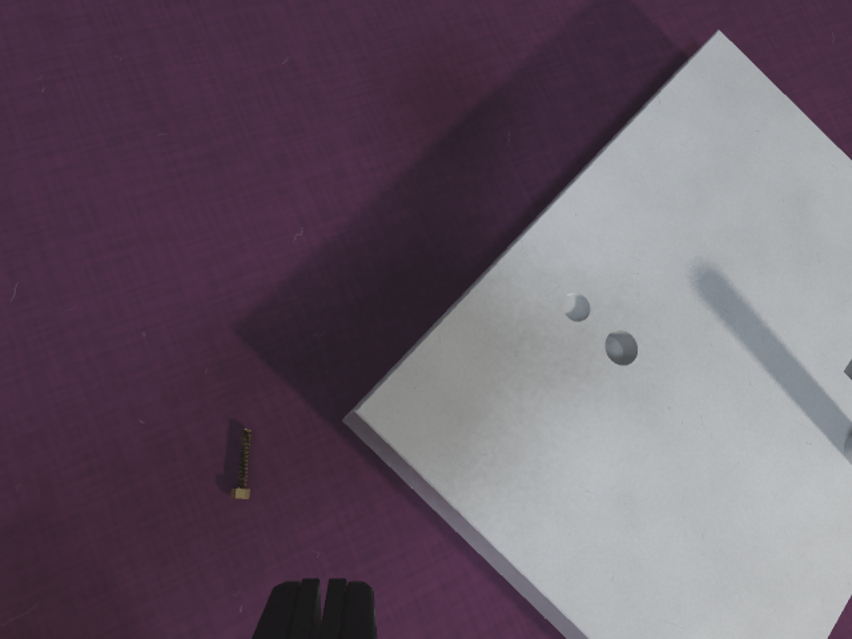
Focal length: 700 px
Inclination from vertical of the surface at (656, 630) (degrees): 90
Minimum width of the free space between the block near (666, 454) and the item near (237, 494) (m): 0.028
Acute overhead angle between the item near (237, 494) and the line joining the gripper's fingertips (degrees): 88
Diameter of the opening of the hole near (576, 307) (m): 0.010
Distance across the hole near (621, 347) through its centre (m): 0.012
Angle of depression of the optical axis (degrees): 70
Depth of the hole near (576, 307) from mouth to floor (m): 0.003
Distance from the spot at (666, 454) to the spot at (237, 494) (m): 0.132
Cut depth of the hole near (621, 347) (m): 0.009
